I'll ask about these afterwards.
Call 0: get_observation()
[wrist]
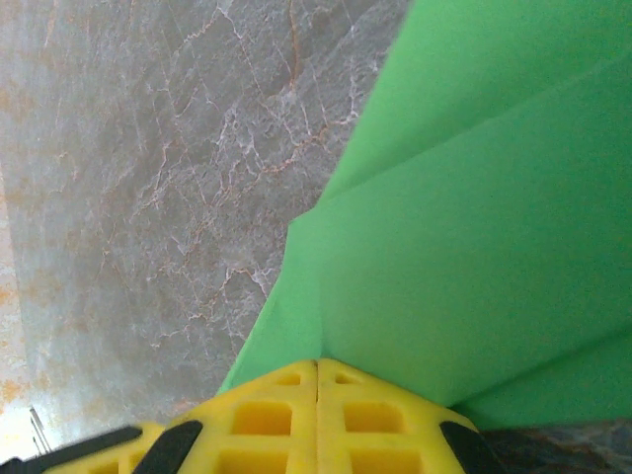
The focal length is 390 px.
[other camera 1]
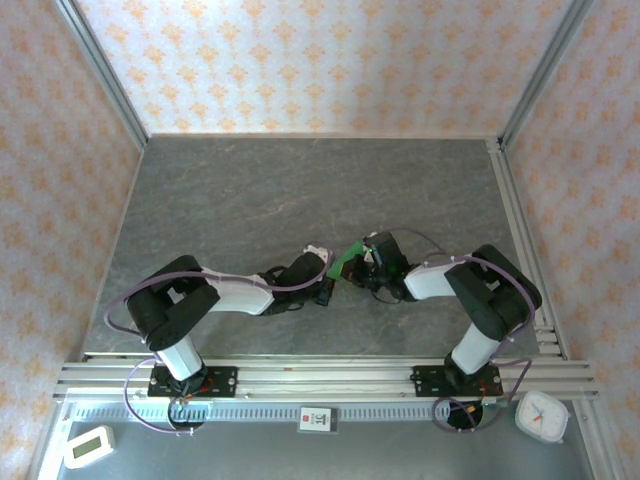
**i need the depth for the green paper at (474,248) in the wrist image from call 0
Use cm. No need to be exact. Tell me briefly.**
6 cm.

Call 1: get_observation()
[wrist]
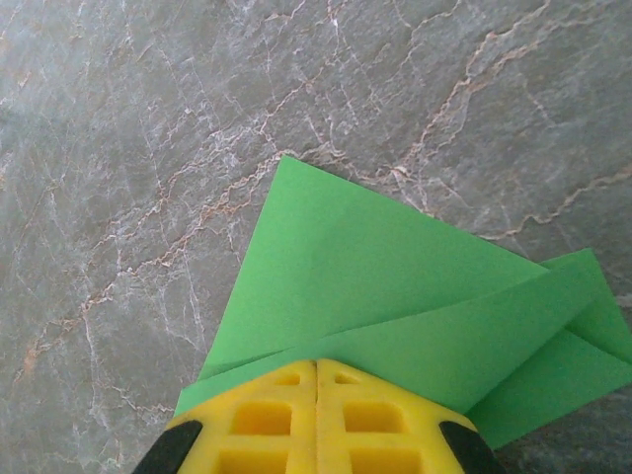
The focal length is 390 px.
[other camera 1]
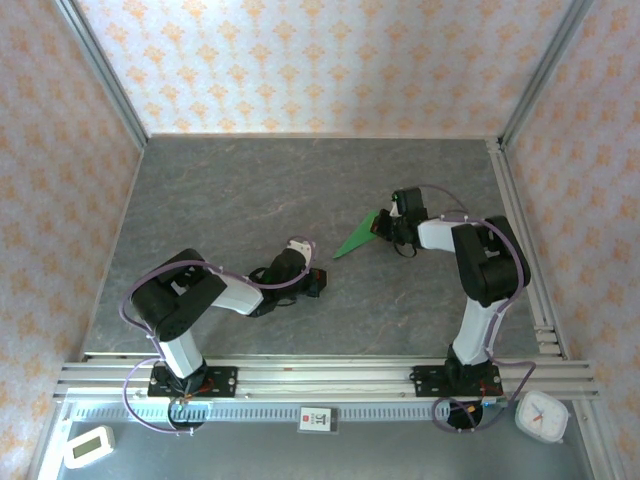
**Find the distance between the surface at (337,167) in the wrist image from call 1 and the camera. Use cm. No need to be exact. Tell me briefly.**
About 9 cm from the camera.

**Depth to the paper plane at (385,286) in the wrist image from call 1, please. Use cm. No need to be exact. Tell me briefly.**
That's 9 cm.

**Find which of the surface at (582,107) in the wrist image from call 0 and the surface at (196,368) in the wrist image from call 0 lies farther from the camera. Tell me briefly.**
The surface at (196,368) in the wrist image from call 0 is deeper.

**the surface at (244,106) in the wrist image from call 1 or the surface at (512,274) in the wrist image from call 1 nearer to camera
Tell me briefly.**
The closer one is the surface at (512,274) in the wrist image from call 1.

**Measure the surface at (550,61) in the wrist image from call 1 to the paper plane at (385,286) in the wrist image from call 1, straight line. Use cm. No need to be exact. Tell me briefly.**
Estimated: 5 cm.

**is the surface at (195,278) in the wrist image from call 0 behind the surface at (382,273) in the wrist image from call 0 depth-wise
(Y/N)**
Y

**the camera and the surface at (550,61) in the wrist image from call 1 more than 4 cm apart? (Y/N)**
Y

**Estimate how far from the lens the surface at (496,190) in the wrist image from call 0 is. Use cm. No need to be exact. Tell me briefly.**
Approximately 6 cm.

